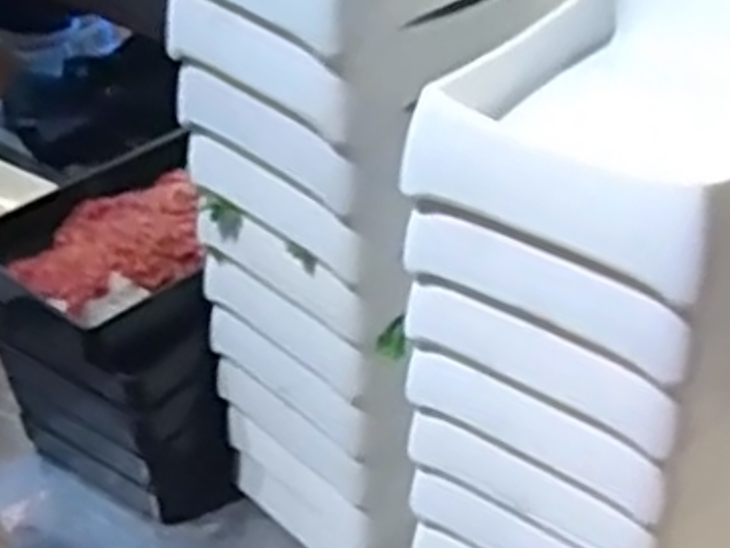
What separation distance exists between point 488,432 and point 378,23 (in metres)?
0.172

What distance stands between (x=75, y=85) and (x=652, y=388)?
64.61 inches

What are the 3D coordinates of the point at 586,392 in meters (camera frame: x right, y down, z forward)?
(0.083, 0.044, 0.450)

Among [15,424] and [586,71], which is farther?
[15,424]

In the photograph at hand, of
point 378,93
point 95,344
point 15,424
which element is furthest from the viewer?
point 15,424

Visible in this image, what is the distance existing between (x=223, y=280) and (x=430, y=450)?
0.156 m

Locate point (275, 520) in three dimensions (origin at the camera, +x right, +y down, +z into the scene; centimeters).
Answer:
(-5.2, 14.4, 69.9)

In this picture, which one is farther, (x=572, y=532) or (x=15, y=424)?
(x=15, y=424)

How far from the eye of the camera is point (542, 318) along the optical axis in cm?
44.6

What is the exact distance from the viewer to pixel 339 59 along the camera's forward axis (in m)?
0.475

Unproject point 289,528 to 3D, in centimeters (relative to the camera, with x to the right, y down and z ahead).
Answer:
(-4.3, 14.7, 69.1)

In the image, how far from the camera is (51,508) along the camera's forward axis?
704 millimetres

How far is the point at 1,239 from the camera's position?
2.303 ft

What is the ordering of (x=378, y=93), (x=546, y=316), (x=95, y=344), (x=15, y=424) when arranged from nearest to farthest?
(x=546, y=316) < (x=378, y=93) < (x=95, y=344) < (x=15, y=424)

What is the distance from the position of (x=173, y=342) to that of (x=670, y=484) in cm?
29.7

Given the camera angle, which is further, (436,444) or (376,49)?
(436,444)

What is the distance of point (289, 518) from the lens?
68.8 centimetres

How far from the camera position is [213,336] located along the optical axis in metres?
0.667

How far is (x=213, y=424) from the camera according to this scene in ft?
2.293

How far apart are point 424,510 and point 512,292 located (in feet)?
0.506

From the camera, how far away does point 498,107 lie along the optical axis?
0.482 m

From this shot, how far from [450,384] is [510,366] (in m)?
0.045

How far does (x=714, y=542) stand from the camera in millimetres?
546
